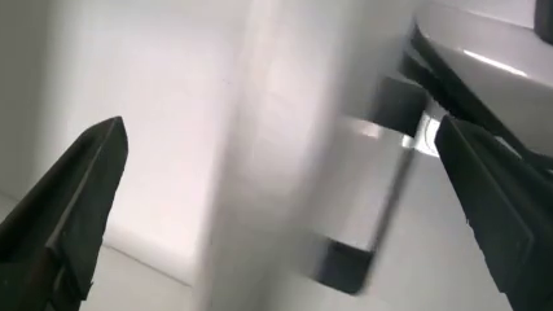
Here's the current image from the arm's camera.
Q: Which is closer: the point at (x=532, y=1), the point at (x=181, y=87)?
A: Should be the point at (x=181, y=87).
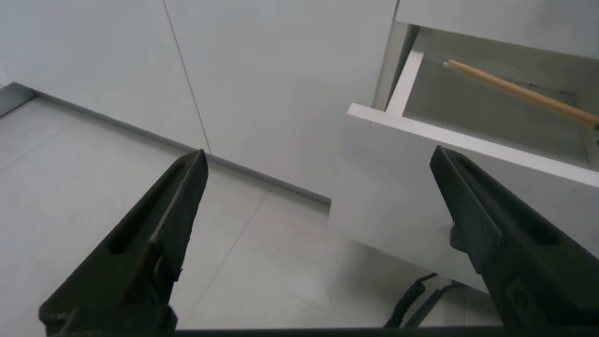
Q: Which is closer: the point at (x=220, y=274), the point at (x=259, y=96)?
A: Should be the point at (x=259, y=96).
